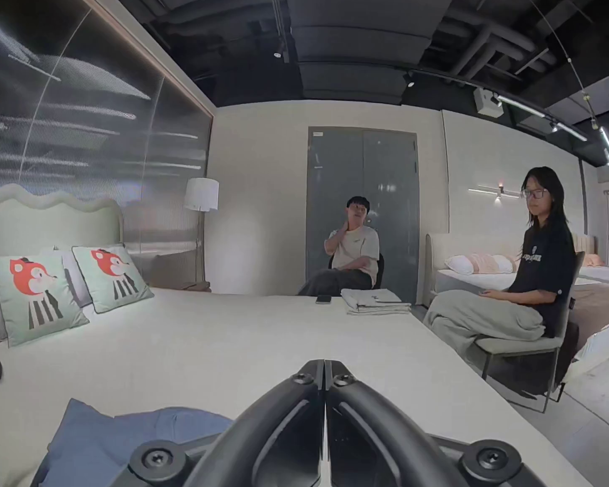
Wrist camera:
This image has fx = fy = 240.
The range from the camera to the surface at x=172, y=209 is 2.36 m.
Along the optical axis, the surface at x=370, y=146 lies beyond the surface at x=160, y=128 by 0.87 m.
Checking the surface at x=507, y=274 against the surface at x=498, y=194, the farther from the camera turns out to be the surface at x=498, y=194.
